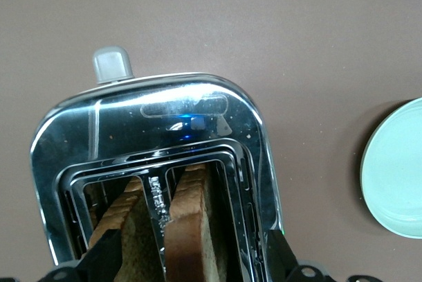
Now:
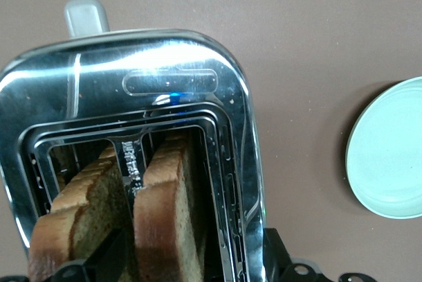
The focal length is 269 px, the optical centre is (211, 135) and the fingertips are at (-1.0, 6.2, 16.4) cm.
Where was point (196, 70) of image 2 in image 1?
[214, 109]
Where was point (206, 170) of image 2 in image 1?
[226, 200]
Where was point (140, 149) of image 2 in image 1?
[165, 183]
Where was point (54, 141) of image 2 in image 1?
[87, 179]
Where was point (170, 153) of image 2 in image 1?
[192, 185]
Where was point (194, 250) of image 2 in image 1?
[217, 278]
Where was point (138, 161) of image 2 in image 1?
[163, 195]
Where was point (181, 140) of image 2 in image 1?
[200, 170]
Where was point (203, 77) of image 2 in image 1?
[221, 115]
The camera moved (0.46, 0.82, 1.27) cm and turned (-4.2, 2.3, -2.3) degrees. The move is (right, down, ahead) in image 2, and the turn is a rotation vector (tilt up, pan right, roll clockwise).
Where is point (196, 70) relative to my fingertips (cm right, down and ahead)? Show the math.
Same point in image 1: (214, 109)
Lens distortion: small
With the camera's turn undone = (214, 109) rotated by (4.2, -2.3, 2.3) degrees = (205, 89)
Disparity in y = 89 − 70 = 19 px
Pixels from centre = 89 − 135 = -46 px
Depth = (focal length × move down − pixels from centre × move ahead) ÷ disparity = (269 × 0.82 − (-46) × 1.27) ÷ 19 = (220.58 − (-58.42)) ÷ 19 = 279 ÷ 19 = 14.7 cm
Right of the camera = (x − centre x) × depth ÷ focal length = (196 − 211) × 14.7 ÷ 269 = -0.8 cm
Down from the camera = (y − centre y) × depth ÷ focal length = (70 − 135) × 14.7 ÷ 269 = -3.6 cm
From the fingertips = (right, down, depth) − fingertips = (-0.8, -3.6, 14.7) − (-1.0, 6.2, 16.4) = (0.2, -9.8, -1.7) cm
If I closed now, would that point be between the fingertips? no
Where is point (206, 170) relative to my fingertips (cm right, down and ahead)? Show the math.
Same point in image 1: (226, 200)
Lens distortion: small
With the camera's turn undone = (226, 200) rotated by (4.2, -2.3, 2.3) degrees = (213, 180)
Disparity in y = 180 − 170 = 10 px
Pixels from centre = 180 − 135 = 45 px
Depth = (focal length × move down − pixels from centre × move ahead) ÷ disparity = (269 × 0.82 − 45 × 1.27) ÷ 10 = (220.58 − 57.15) ÷ 10 = 163.43 ÷ 10 = 16.3 cm
Right of the camera = (x − centre x) × depth ÷ focal length = (206 − 211) × 16.3 ÷ 269 = -0.3 cm
Down from the camera = (y − centre y) × depth ÷ focal length = (170 − 135) × 16.3 ÷ 269 = 2.1 cm
From the fingertips = (right, down, depth) − fingertips = (-0.3, 2.1, 16.3) − (-1.0, 6.2, 16.4) = (0.7, -4.1, -0.1) cm
If I closed now, would that point be between the fingertips? no
